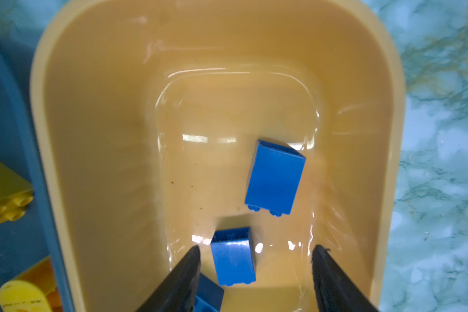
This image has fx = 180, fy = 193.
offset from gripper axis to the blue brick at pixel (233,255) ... left by 0.6 inches; down by 1.7 inches
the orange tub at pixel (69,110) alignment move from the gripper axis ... left by 3.5 inches; up by 2.6 inches
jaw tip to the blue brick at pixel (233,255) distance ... 2.2 inches
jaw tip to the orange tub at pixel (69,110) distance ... 4.5 inches
